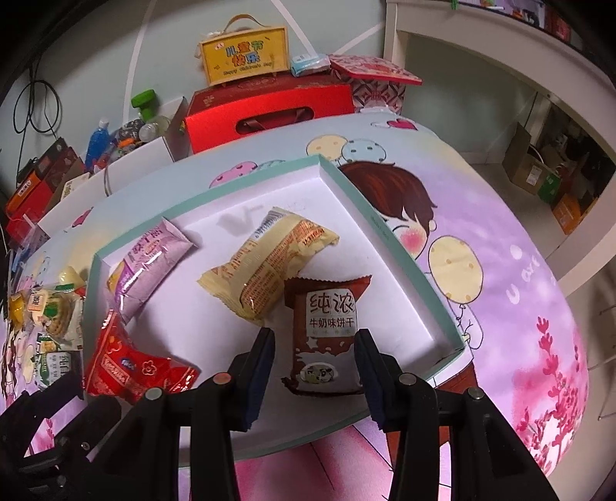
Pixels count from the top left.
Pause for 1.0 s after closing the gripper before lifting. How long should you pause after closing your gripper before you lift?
You should pause for 1.0 s.
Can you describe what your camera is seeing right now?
A black gripper is held over a white bin with a teal rim containing four wrapped packets, on a table with a colourful cartoon-print cover and boxes around it.
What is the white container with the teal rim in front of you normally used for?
Holding or storing items
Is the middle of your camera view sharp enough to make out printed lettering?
Yes, the middle of the view is sharp enough for large printed lettering to be made out.
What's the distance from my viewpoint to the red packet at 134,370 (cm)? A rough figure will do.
That's 12 cm.
